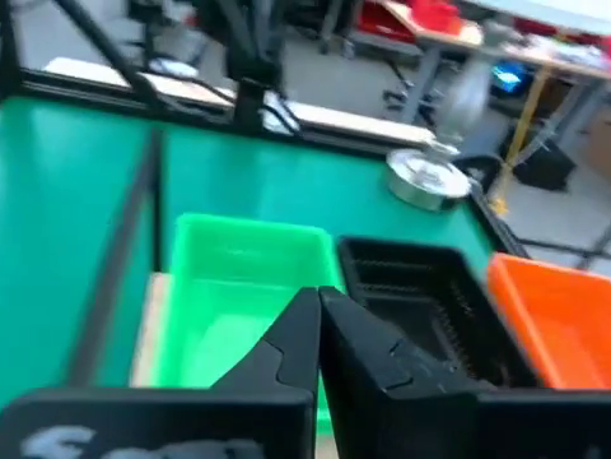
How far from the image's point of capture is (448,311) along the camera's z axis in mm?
358

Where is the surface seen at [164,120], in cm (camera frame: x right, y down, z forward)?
(-22.3, -17.2, 63.9)

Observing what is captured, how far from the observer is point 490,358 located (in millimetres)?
303

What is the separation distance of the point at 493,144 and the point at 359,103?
1.035m

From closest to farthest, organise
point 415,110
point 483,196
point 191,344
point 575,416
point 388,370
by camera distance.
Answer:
point 575,416 → point 388,370 → point 191,344 → point 483,196 → point 415,110

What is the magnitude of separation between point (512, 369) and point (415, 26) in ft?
7.911

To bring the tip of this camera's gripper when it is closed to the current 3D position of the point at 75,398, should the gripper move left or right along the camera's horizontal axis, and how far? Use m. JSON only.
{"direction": "left", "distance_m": 0.022}

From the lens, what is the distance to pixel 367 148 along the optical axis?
2.305 feet

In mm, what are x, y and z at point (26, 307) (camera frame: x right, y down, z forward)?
(-237, 66, 330)

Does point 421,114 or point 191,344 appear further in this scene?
point 421,114

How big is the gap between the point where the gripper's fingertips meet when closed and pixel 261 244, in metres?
0.212

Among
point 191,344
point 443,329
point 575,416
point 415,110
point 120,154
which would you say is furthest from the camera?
point 415,110

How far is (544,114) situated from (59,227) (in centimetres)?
369.5

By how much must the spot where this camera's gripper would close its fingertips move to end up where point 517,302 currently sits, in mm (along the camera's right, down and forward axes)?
(152, 34, 203)

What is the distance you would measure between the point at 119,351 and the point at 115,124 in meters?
0.398

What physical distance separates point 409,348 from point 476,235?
567 millimetres

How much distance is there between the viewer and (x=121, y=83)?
26.65 inches

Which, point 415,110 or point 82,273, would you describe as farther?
point 415,110

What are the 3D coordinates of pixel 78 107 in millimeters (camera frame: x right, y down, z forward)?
(-351, -188, 612)

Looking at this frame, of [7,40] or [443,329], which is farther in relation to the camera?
[7,40]

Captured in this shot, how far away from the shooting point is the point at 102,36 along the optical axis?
57.4cm

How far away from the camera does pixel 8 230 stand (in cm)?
39.0

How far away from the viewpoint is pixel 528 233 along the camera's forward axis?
2.277m

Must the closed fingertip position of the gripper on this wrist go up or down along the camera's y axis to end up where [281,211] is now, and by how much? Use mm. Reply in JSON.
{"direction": "up", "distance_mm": 43}

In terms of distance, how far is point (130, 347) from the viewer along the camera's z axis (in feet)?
1.076

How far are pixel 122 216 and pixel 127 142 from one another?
0.430 metres

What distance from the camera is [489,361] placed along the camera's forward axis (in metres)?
0.304
